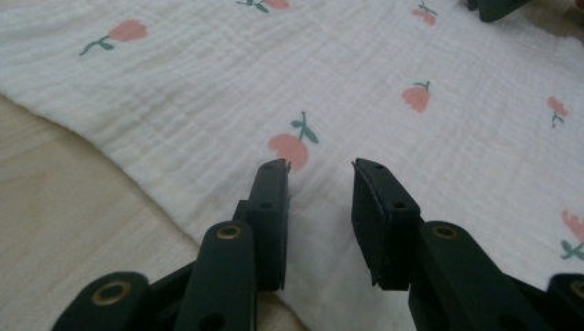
1. Estimate depth: the point at [485, 73].
186 millimetres
2. Depth of the point at [188, 135] from the viewer?
120 millimetres
3. Is the distance from the camera to the point at [309, 317] smaller than the distance from the camera to the point at [126, 77]?
Yes
4. Tell me the distance from the viewpoint to the point at [496, 173].
146 millimetres
5. Which object, the point at [369, 62] or the point at [258, 254], has more distance to the camera?
The point at [369, 62]
6. Please estimate how far the point at [496, 173] lies from the point at [485, 73].
77 millimetres
